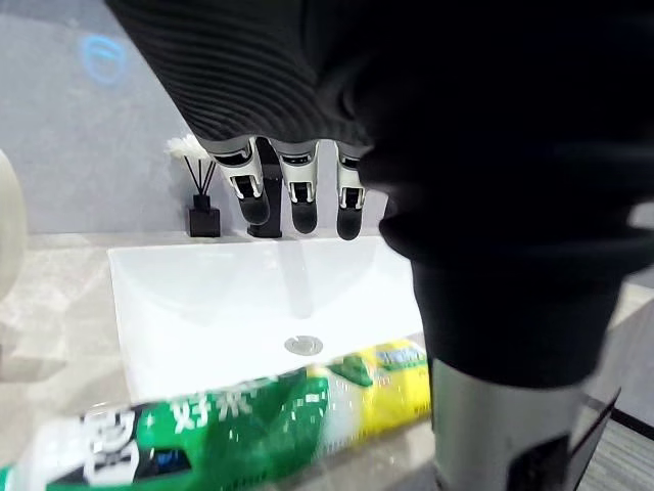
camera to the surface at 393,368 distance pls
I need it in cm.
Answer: 17.5
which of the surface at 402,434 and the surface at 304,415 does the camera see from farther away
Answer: surface at 402,434
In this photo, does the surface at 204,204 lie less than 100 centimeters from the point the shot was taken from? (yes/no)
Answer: Yes
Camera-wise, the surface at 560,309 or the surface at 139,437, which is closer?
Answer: surface at 560,309
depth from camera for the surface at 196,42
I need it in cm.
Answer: 5.5
